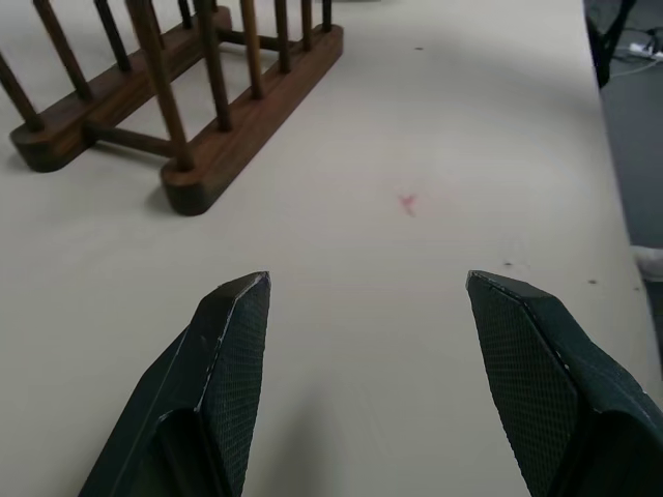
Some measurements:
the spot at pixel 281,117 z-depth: 256 mm
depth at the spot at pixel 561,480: 65 mm
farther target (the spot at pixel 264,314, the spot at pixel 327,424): the spot at pixel 327,424
